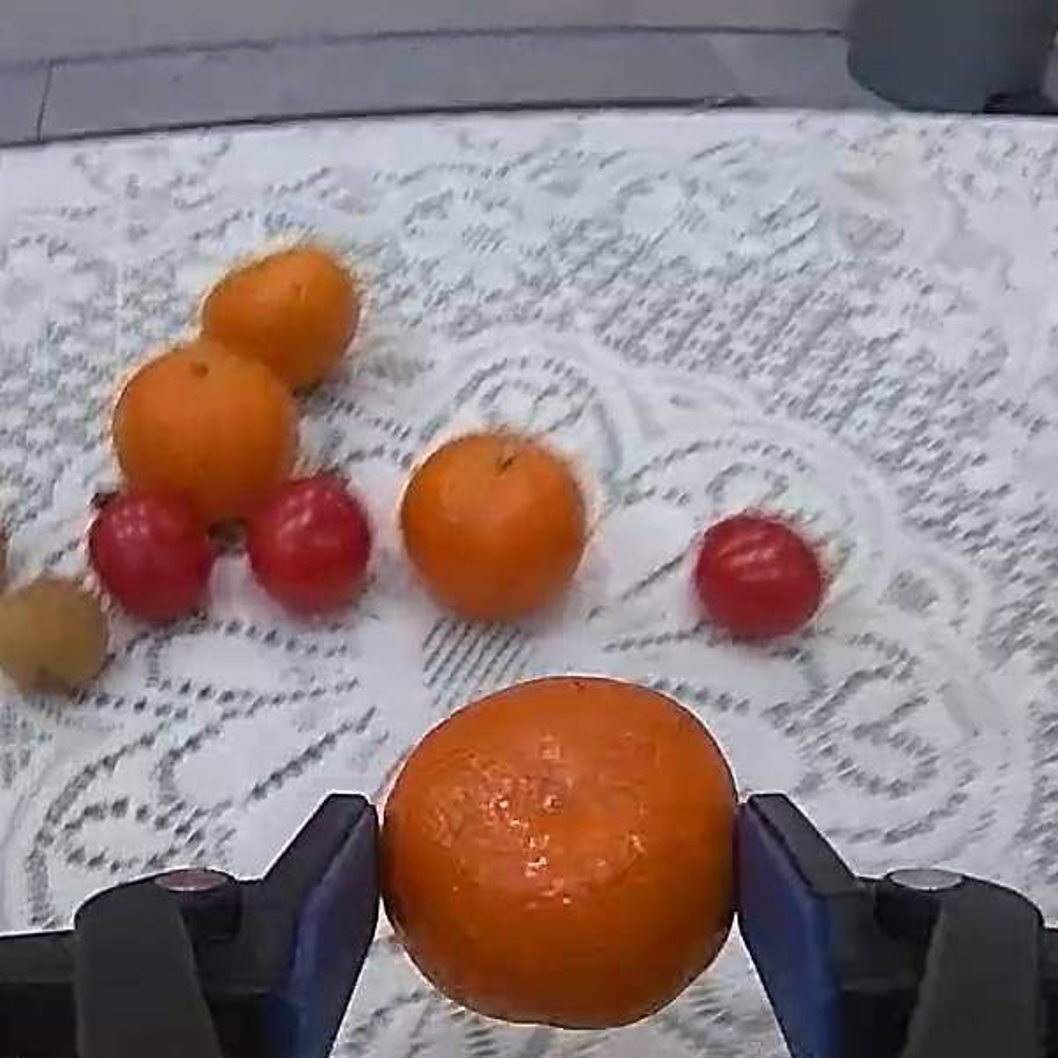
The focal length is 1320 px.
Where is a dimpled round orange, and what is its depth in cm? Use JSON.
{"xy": [560, 851], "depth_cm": 13.9}
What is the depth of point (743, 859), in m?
0.142
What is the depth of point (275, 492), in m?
0.308
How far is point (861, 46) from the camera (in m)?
1.557
